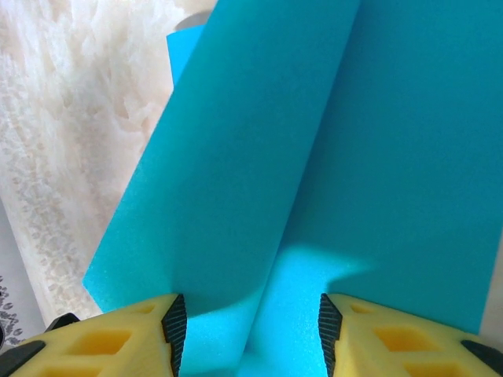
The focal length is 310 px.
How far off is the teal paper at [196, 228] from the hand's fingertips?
3.0 cm

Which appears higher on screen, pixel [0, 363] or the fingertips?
the fingertips

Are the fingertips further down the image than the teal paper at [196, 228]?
yes

